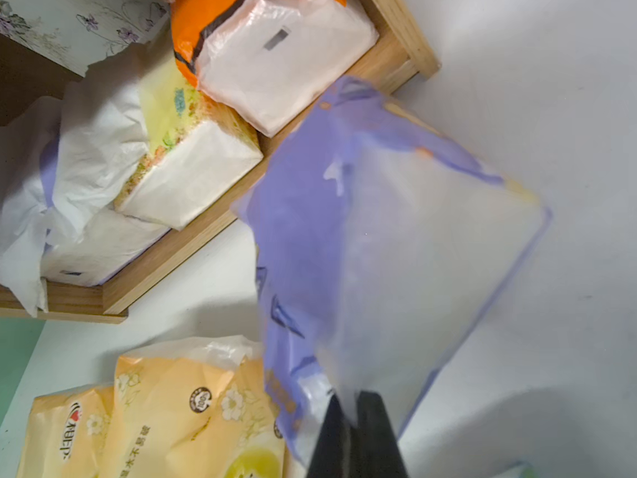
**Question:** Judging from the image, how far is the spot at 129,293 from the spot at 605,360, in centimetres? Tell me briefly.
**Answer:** Roughly 31.1 centimetres in a straight line.

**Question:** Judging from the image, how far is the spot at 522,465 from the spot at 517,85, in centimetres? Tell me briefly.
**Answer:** Roughly 15.4 centimetres in a straight line.

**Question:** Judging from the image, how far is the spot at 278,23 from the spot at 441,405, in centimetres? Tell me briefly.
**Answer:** Roughly 18.5 centimetres in a straight line.

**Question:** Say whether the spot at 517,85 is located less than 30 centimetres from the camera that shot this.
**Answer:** Yep.

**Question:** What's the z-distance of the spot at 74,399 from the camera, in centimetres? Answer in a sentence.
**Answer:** It's 24.6 centimetres away.

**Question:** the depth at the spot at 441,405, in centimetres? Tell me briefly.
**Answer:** About 16.9 centimetres from the camera.

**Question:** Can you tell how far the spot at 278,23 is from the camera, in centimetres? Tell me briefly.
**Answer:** About 17.9 centimetres.

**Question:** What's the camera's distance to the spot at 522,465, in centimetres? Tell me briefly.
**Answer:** 14.0 centimetres, roughly.

